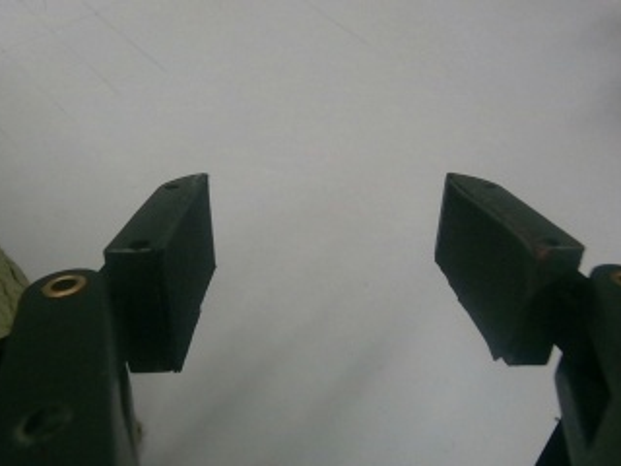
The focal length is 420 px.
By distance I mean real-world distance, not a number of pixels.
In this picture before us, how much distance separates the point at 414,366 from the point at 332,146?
123 mm

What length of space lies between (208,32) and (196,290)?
227 millimetres

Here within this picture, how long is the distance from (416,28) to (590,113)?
13.0 centimetres

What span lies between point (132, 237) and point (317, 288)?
12.4 centimetres

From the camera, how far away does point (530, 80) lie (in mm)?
288

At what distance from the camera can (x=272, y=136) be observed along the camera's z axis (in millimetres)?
233

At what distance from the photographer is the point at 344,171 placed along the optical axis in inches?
8.98

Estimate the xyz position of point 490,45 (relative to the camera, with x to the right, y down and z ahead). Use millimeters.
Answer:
(128, -134, 300)

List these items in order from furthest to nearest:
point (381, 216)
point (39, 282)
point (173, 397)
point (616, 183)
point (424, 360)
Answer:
point (616, 183) > point (381, 216) > point (424, 360) > point (173, 397) > point (39, 282)

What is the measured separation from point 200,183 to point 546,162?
0.227 metres

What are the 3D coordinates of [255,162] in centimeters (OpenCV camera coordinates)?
(-2.9, -3.8, 22.3)

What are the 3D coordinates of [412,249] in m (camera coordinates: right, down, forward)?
(0.051, 0.008, 0.211)

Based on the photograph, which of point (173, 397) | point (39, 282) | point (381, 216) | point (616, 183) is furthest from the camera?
point (616, 183)

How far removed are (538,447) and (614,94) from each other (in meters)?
0.249

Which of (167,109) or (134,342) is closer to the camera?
(134,342)

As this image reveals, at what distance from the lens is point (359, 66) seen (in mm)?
271

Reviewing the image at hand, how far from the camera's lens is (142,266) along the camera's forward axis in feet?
0.243

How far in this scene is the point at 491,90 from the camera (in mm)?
277

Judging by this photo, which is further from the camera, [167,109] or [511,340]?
[167,109]

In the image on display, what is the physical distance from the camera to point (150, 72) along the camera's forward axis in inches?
9.63

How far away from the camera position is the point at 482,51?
296 millimetres

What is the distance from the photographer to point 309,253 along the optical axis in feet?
0.661

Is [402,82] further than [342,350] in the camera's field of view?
Yes
